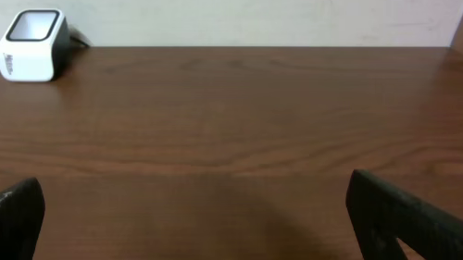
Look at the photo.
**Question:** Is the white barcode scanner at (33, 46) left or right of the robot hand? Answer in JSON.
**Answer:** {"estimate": "left"}

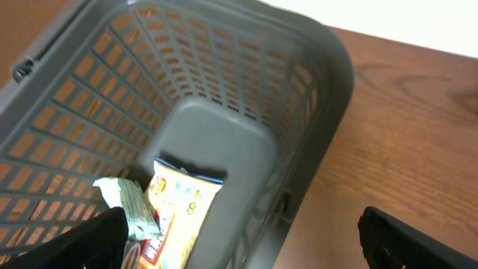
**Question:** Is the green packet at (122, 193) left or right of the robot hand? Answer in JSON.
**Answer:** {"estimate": "left"}

